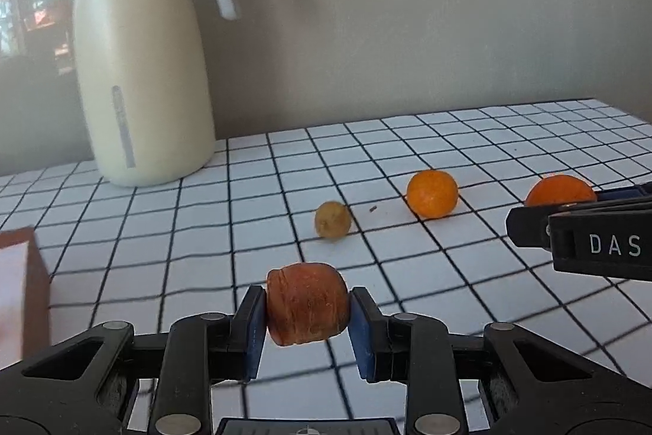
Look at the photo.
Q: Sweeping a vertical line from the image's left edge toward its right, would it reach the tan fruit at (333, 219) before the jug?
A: no
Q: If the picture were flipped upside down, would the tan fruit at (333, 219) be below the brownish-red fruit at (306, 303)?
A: yes
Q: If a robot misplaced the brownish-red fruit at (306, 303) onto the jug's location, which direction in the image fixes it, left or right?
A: right
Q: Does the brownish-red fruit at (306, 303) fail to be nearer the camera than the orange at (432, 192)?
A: no
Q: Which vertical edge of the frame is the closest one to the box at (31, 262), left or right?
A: left
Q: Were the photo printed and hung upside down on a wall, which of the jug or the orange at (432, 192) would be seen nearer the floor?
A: the jug
